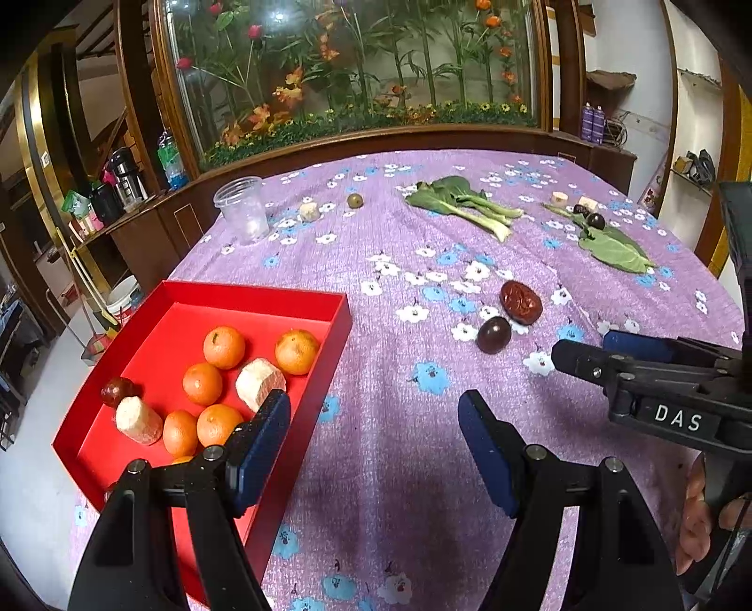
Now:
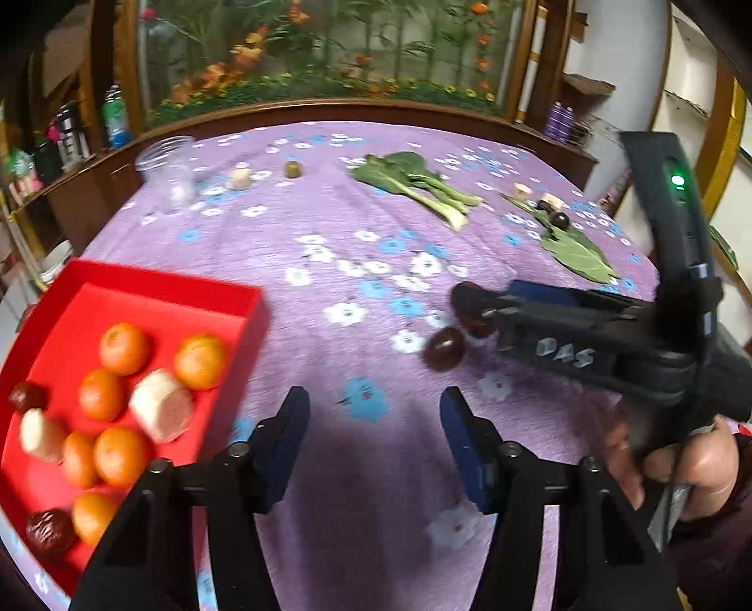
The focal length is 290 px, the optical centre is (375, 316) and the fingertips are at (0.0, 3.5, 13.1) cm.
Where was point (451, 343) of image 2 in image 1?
[499, 330]
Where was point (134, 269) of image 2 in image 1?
[229, 285]
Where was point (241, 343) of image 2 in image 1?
[327, 340]
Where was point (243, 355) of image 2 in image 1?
[328, 348]
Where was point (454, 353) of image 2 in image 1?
[502, 339]
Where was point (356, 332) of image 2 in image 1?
[422, 327]
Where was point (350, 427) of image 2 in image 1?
[419, 399]
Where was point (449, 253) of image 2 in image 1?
[496, 260]
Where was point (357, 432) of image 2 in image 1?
[425, 402]
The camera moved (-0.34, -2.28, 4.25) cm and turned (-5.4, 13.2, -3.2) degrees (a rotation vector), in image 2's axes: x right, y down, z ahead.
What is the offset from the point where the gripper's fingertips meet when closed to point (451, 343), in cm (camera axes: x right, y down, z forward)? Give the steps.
In image 1: (499, 330)
Lens distortion: small
Without the rotation = (499, 330) rotated by (5.4, -13.2, 3.2) degrees = (426, 307)
Shift in y = 307 - 343 = -36 px
Pixels from centre = 307 - 316 = -9 px
Depth = (focal length * move down - pixels from centre * move ahead) / shift = (290 * (-2.28) - (-9) * 4.25) / (-36) = (-661.2 - (-38.25)) / (-36) = -622.95 / (-36) = 17.3 cm
Right of the camera ~ 4.7 cm
Down from the camera ~ 1.7 cm
Offset = (right, down, depth) - fingertips = (4.7, 1.7, 17.3) - (0.0, 3.5, 13.1) = (4.7, -1.8, 4.2) cm
Between the fingers? no
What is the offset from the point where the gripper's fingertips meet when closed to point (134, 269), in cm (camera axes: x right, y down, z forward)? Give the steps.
In image 1: (229, 285)
Lens distortion: too large to triangulate
Depth ~ 16.0 cm
Right of the camera ~ -18.2 cm
Down from the camera ~ -3.6 cm
Offset = (right, down, depth) - fingertips = (-18.2, -3.6, 16.0) - (0.0, 3.5, 13.1) = (-18.2, -7.1, 2.9) cm
Between the fingers? no
